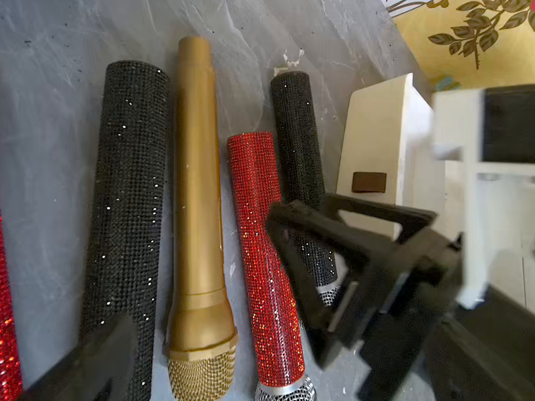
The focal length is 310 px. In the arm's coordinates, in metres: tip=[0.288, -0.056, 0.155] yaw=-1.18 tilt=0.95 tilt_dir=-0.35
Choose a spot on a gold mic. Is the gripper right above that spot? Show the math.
Gold mic: pixel (198, 203)
Where the gripper would land: (138, 278)
Gap right in the picture ~ 0.040 m
Gap up in the picture ~ 0.042 m
Picture right, in the arm's axes = (cos(yaw), sin(yaw)) = (cos(-1.18), sin(-1.18)) = (0.381, -0.925)
Picture up, in the arm's axes = (-sin(yaw), cos(yaw)) = (0.925, 0.381)
Move = gap right * picture right + gap up * picture up = 0.040 * (0.381, -0.925) + 0.042 * (0.925, 0.381) = (0.054, -0.021) m
New position = tip + move = (0.288, -0.056) + (0.054, -0.021) = (0.342, -0.077) m
Length of the move = sqrt(0.054**2 + (-0.021)**2) = 0.058 m
Lined up (within 0.02 m)? 0.058 >= 0.02, so no
